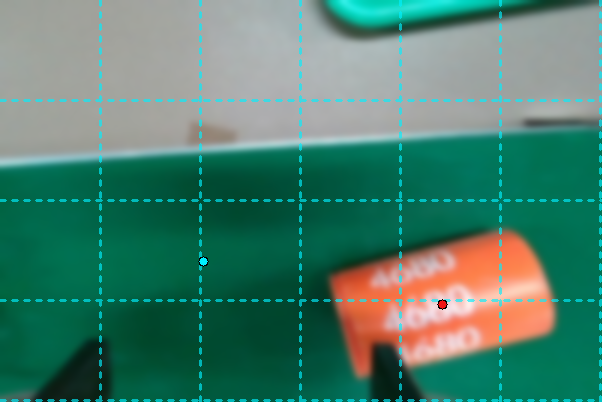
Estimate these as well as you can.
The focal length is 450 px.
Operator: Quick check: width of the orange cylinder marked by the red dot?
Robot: 44 mm
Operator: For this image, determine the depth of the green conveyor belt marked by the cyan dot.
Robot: 210 mm
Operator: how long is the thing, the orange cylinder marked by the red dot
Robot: 84 mm
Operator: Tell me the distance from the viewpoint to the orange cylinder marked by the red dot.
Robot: 178 mm
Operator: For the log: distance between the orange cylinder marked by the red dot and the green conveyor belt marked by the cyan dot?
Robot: 107 mm
